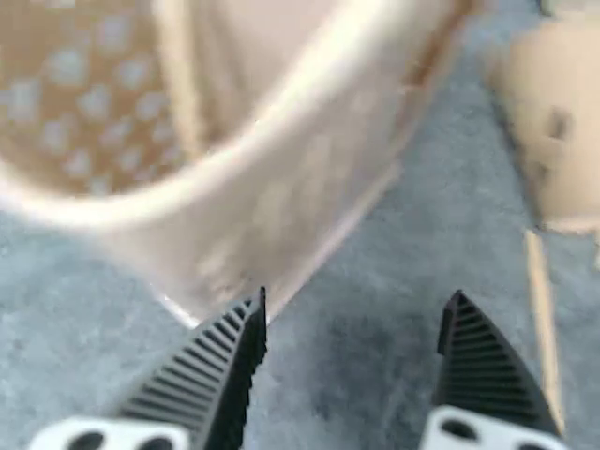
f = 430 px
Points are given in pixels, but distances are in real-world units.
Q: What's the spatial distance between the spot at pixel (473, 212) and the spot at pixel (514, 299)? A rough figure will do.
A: Somewhere around 43 millimeters.
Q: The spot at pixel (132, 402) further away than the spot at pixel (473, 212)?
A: nope
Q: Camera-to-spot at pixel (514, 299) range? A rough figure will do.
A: Somewhere near 192 millimeters.
